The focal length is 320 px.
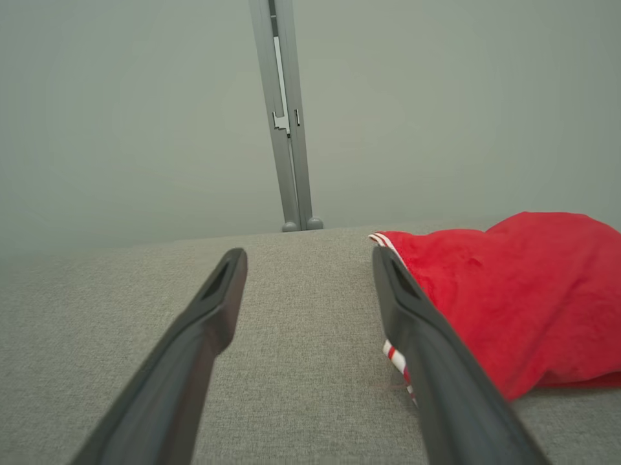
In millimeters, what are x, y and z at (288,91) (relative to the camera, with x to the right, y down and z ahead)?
(-33, -217, 485)

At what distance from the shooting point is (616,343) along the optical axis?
0.655 feet

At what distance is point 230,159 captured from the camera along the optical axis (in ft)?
1.769

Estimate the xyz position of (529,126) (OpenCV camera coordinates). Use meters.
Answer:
(0.353, -0.172, 0.516)

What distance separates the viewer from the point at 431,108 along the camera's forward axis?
1.645ft

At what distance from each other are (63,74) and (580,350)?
2.336 feet

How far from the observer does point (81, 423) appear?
21.0 cm

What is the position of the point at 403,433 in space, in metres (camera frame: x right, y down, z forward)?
(0.058, 0.125, 0.198)

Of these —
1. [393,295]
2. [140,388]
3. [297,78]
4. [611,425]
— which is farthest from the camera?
[297,78]

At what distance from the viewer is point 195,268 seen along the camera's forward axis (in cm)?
37.3

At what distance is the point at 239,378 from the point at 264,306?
0.255 ft

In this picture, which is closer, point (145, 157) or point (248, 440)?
point (248, 440)

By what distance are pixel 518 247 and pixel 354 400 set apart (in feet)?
0.571

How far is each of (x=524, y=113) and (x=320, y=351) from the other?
504mm

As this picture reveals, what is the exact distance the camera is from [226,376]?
0.237 meters

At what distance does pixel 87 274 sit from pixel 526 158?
0.685m

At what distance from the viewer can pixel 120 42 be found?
451mm

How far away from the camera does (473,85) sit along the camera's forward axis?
0.485m

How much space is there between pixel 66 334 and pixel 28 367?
0.039m

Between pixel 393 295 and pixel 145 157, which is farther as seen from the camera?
pixel 145 157

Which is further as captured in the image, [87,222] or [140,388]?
[87,222]

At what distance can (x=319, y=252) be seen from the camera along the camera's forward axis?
38.3cm

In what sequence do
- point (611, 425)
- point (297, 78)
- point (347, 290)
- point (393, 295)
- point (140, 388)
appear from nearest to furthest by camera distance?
1. point (140, 388)
2. point (393, 295)
3. point (611, 425)
4. point (347, 290)
5. point (297, 78)
